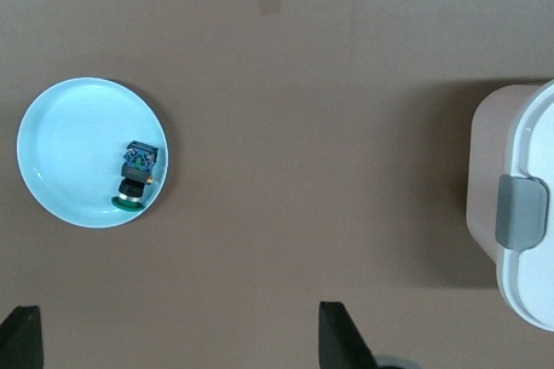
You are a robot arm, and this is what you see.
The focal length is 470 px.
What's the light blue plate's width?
7.4in or so.
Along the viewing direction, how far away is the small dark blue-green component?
Somewhere near 21.6in.
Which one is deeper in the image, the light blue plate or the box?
Looks like the light blue plate.
